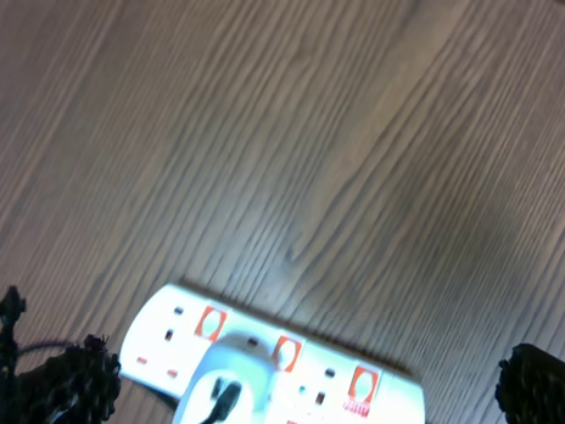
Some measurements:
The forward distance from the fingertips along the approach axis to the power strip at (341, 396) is 11.1 cm.
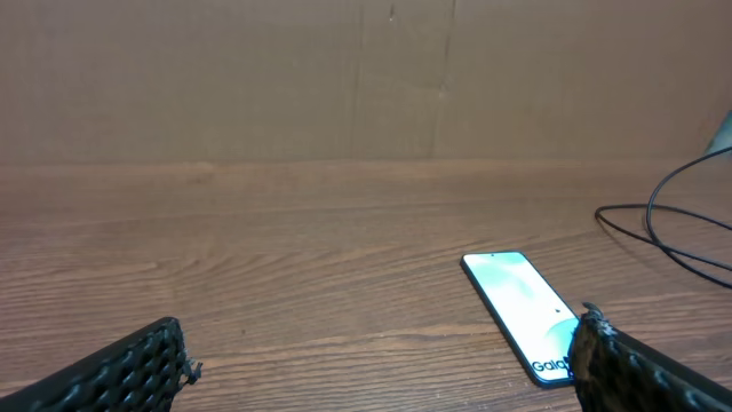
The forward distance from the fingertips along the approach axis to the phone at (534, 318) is 18.3 cm.
